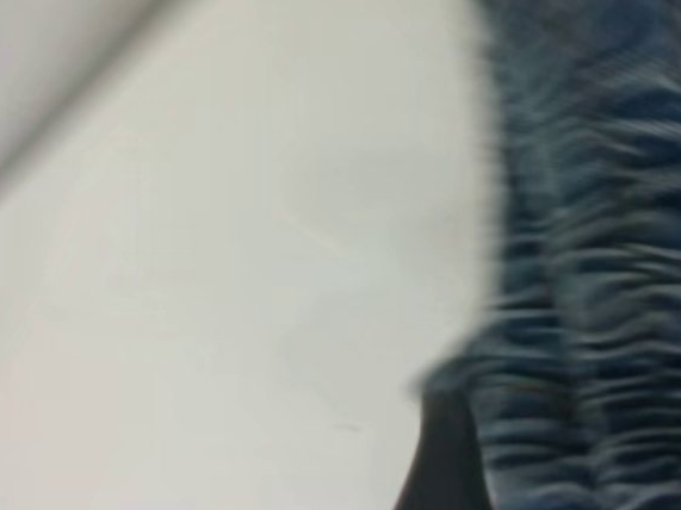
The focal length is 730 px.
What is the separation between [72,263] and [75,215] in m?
0.03

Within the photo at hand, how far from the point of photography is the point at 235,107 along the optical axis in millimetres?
289

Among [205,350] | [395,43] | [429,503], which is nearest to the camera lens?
[429,503]

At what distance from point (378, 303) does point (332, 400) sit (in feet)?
0.17

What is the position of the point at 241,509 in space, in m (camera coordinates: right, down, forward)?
(-0.047, 0.121, 0.346)

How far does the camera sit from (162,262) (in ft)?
1.11

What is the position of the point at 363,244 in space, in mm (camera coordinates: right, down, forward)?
(8, -4, 272)

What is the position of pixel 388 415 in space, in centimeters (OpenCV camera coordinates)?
(1.9, 6.3, 28.4)

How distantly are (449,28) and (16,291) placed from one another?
0.918 ft

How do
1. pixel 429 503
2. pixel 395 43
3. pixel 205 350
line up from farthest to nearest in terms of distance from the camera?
1. pixel 205 350
2. pixel 395 43
3. pixel 429 503

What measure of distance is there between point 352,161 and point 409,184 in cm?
2.4

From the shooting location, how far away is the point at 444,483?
0.09 meters

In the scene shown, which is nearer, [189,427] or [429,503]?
[429,503]

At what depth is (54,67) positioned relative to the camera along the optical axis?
0.34 metres

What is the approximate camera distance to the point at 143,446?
14.81 inches

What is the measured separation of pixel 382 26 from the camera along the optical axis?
24.4cm

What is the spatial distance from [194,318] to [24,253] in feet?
0.38

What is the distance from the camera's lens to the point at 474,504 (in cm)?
8.9

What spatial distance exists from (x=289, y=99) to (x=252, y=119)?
0.02 meters

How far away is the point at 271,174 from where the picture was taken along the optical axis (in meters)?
0.29

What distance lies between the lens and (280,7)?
10.38 inches

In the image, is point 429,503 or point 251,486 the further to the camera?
point 251,486
